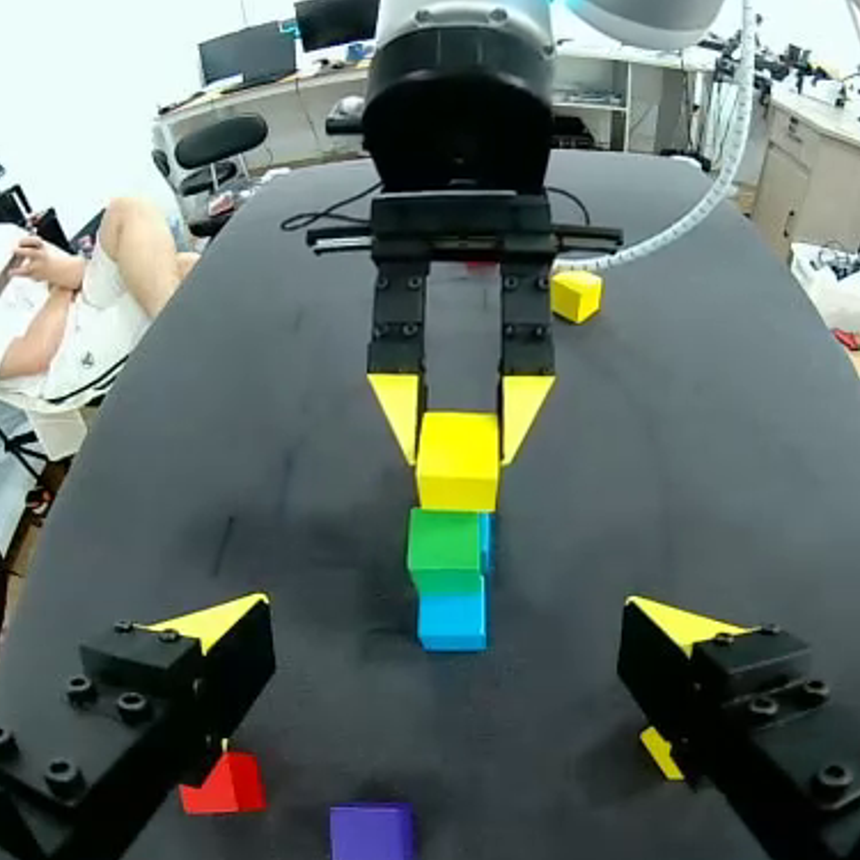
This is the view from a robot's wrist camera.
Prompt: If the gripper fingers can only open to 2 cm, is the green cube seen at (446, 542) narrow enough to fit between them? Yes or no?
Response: No

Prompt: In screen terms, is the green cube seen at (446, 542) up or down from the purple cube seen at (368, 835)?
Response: Up

